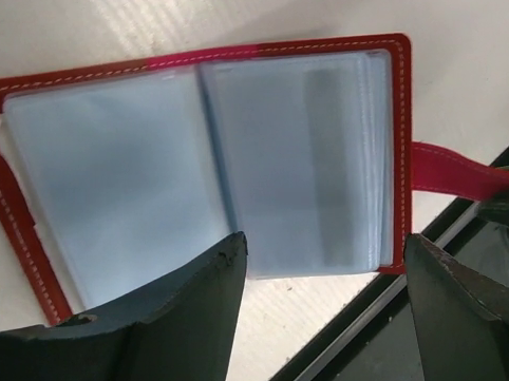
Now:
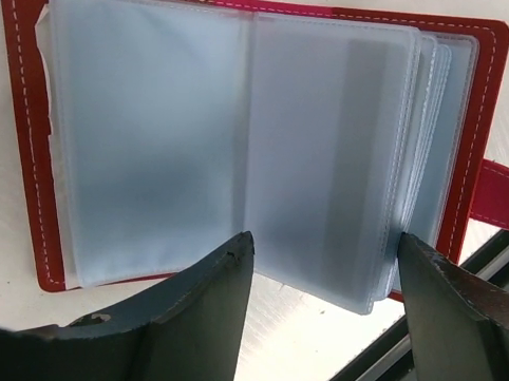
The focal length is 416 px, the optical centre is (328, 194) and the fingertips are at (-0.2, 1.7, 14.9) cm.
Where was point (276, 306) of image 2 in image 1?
[247, 293]
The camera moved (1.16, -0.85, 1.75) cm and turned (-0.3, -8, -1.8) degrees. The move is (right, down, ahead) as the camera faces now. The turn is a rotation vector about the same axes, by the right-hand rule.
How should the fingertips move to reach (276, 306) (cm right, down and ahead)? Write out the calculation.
Match in image 1: (247, 293)
Lens distortion: small
Without the rotation = (247, 293) rotated by (0.3, 8, 1.8) degrees = (303, 287)
Parallax in x = 303 - 276 = 27 px
Pixels from centre = 303 - 328 = -25 px
Depth = (focal length * move right - pixels from centre * move ahead) / parallax = (416 * 1.16 - (-25) * 1.75) / 27 = (482.56 - (-43.75)) / 27 = 526.31 / 27 = 19.5 cm
Right of the camera = (x - centre x) * depth / focal length = (276 - 328) * 19.5 / 416 = -2.4 cm
Down from the camera = (y - centre y) * depth / focal length = (306 - 194) * 19.5 / 416 = 5.2 cm
Offset = (right, down, depth) - fingertips = (-2.4, 5.2, 19.5) - (-0.2, 1.7, 14.9) = (-2.2, 3.5, 4.6) cm
Between the fingers? no
